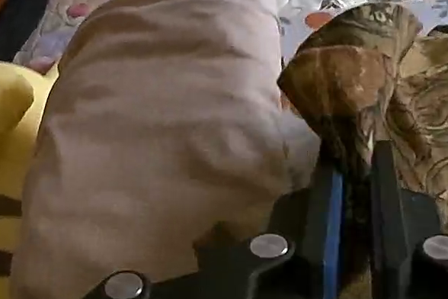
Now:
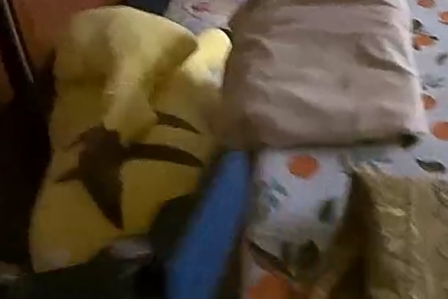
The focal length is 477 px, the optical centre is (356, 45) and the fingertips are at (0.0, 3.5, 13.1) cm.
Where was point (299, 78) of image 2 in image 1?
[92, 216]
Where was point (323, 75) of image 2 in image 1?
[129, 206]
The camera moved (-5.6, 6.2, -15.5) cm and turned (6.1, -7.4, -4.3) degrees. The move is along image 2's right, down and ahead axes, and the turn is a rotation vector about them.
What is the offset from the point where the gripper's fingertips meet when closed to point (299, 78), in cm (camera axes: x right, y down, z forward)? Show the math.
Same point in image 1: (92, 216)
Lens distortion: too large to triangulate
Depth by eye ≈ 33.3 cm
Right of the camera = (x - centre x) × depth / focal length = (299 - 356) × 33.3 / 477 = -4.0 cm
Down from the camera = (y - centre y) × depth / focal length = (78 - 45) × 33.3 / 477 = 2.3 cm
Offset = (right, down, depth) - fingertips = (-4.0, 2.3, 33.3) - (0.0, 3.5, 13.1) = (-4.0, -1.2, 20.2) cm
Between the fingers? no
